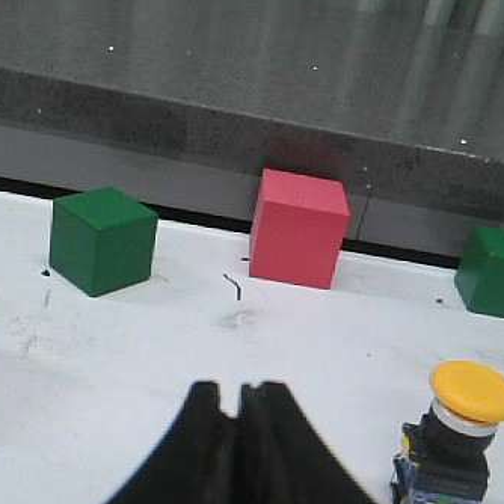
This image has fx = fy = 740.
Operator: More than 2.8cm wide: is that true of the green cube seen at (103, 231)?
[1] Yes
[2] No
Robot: 1
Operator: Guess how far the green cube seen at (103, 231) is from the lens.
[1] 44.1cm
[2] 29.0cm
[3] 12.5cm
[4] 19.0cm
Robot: 1
